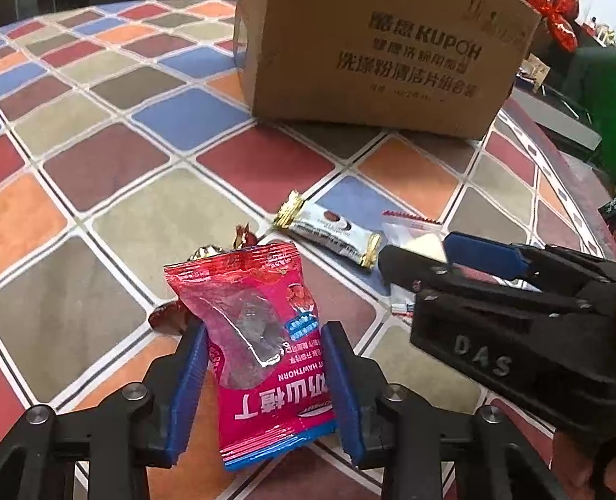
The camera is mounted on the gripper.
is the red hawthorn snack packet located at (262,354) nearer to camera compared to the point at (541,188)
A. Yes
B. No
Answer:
A
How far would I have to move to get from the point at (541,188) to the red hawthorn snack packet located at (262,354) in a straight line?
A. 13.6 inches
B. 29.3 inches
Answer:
A
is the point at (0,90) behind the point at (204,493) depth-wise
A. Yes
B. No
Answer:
A
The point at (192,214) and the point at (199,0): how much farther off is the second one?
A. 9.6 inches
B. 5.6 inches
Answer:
A
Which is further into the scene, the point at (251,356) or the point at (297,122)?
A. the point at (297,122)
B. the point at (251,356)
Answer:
A
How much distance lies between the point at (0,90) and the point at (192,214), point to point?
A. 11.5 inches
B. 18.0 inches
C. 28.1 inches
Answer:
A
